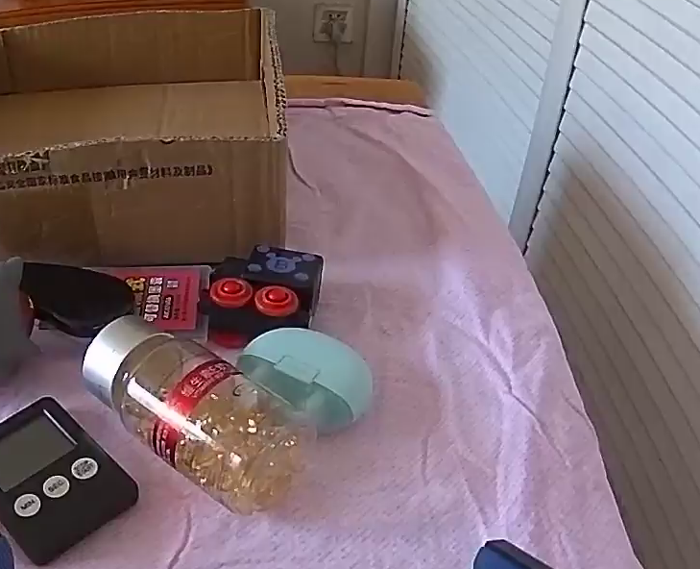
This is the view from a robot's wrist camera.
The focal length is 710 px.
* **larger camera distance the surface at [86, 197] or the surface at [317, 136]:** The surface at [317, 136]
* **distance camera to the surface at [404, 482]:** 28.5cm
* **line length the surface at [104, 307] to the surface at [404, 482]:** 15.8cm
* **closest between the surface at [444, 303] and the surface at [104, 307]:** The surface at [104, 307]
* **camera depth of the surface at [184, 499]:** 26.8cm
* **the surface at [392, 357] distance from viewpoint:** 34.5cm
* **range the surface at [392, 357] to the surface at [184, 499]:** 12.5cm
